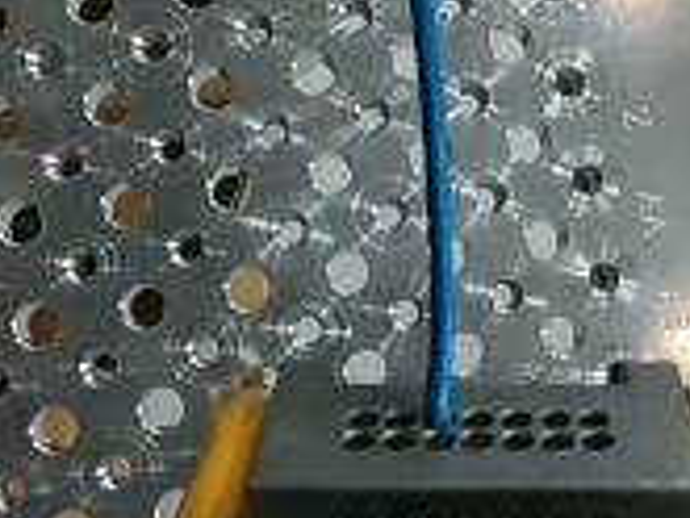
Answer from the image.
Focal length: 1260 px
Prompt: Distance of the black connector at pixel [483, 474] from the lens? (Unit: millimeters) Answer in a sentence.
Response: In this image, the depth of the black connector at pixel [483, 474] is roughly 108 mm.

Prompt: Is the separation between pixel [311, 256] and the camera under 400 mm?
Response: yes

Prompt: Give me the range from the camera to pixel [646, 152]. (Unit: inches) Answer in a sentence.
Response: Along the camera's viewing axis, pixel [646, 152] is 9.9 in out.

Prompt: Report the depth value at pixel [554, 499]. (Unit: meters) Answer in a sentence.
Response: In this image, the depth of pixel [554, 499] is roughly 0.106 m.

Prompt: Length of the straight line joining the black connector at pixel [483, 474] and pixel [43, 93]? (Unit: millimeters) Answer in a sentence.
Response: Between the black connector at pixel [483, 474] and pixel [43, 93], the distance is 164 mm.

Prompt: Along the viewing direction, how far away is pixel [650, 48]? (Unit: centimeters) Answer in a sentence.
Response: From the viewpoint of this photo, pixel [650, 48] is 25.2 cm away.

